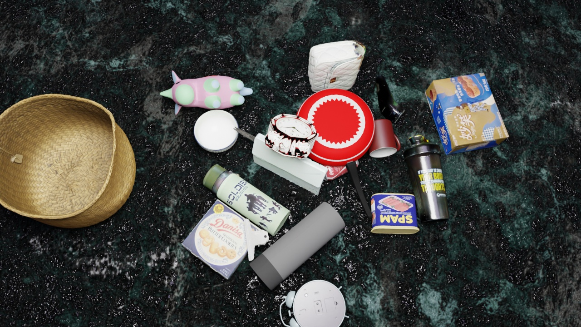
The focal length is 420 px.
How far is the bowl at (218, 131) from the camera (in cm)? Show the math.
Opposite edges: (193, 132), (237, 132)
Real size parallel to the image plane ≈ 12.0 cm
Apparent size = 237 - 193 = 44 px
Distance from the camera = focal length × real size / apparent size = 420 × 12.0 / 44 = 114.5 cm
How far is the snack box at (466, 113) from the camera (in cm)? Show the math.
Opposite edges: (454, 76), (478, 149)
Real size parallel to the image plane ≈ 21.3 cm
Apparent size = √((478 - 454)² + (149 - 76)²) = 77 px
Distance from the camera = focal length × real size / apparent size = 420 × 21.3 / 77 = 116.2 cm
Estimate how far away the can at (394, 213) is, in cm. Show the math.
Opposite edges: (371, 212), (416, 212)
Real size parallel to the image plane ≈ 11.5 cm
Apparent size = 416 - 371 = 45 px
Distance from the camera = focal length × real size / apparent size = 420 × 11.5 / 45 = 107.3 cm
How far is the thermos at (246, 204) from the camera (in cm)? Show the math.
Opposite edges: (207, 172), (283, 225)
Real size parallel to the image plane ≈ 23.7 cm
Apparent size = √((283 - 207)² + (225 - 172)²) = 93 px
Distance from the camera = focal length × real size / apparent size = 420 × 23.7 / 93 = 107.0 cm
